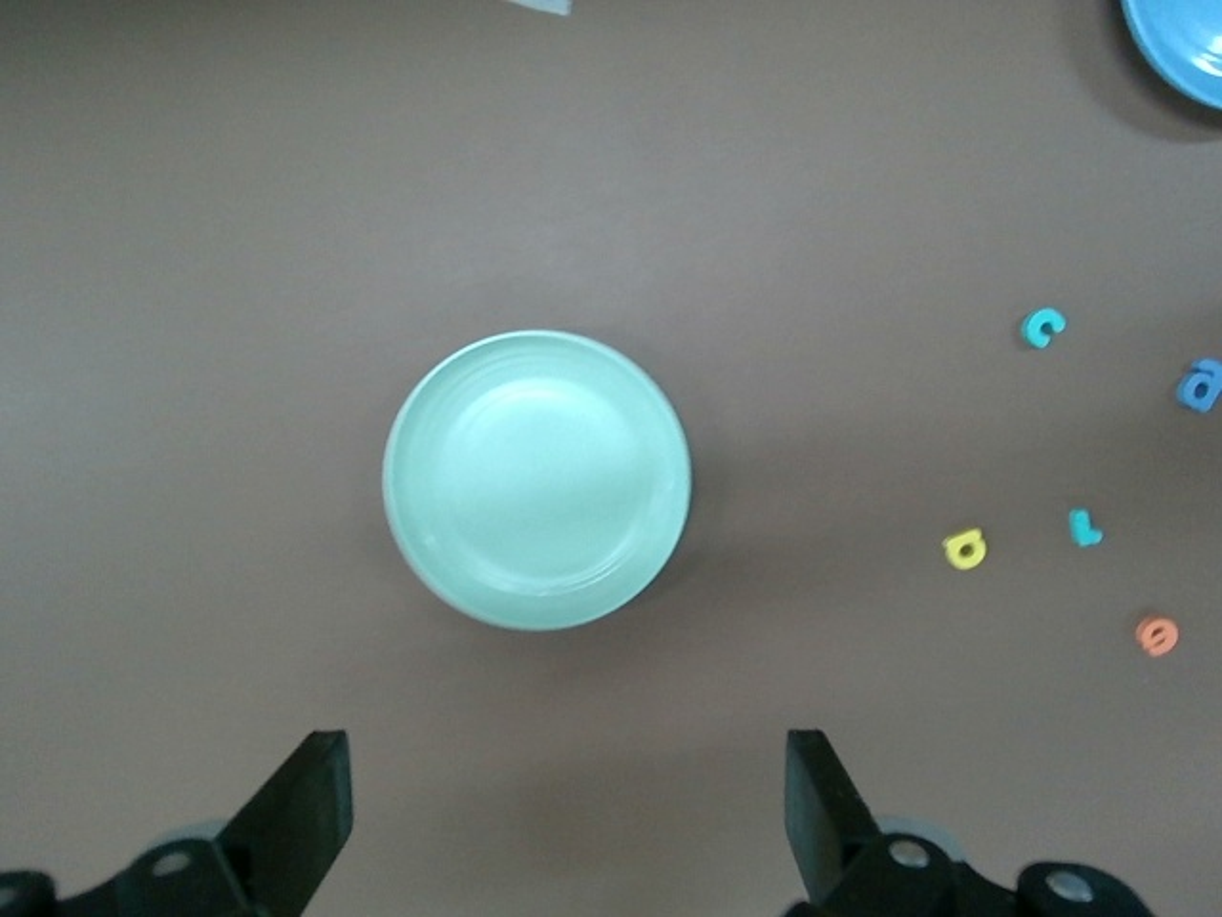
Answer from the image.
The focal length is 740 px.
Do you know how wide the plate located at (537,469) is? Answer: 198 mm
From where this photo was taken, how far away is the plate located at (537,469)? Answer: 495 mm
